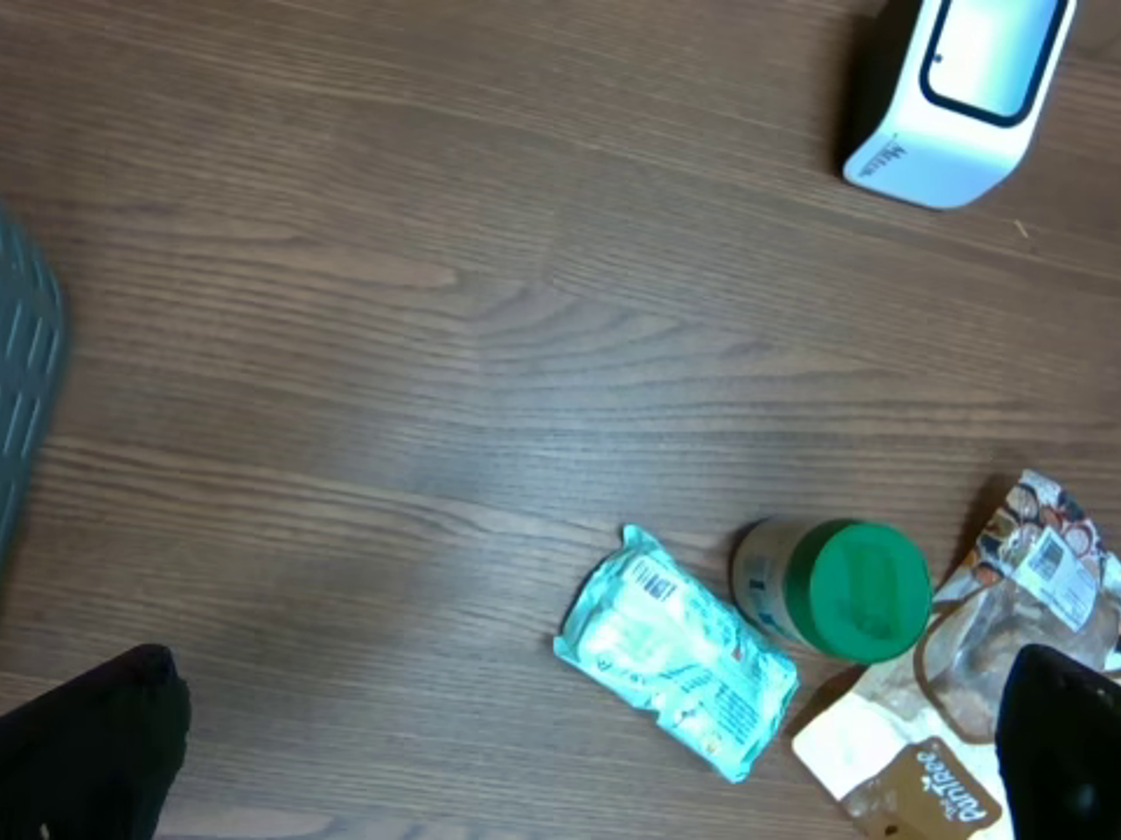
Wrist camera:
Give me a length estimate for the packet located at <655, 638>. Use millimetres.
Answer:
121
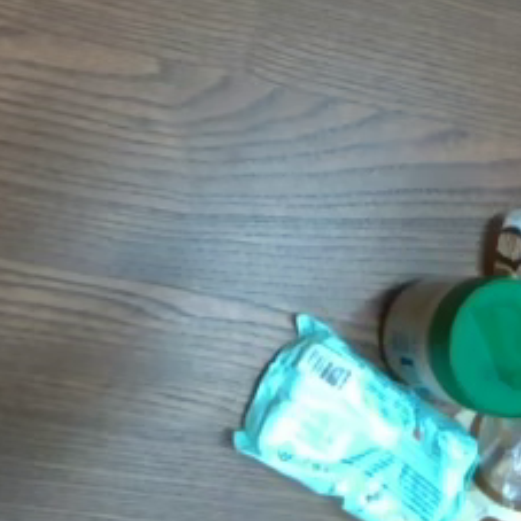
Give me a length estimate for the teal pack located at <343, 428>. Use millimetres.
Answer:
121
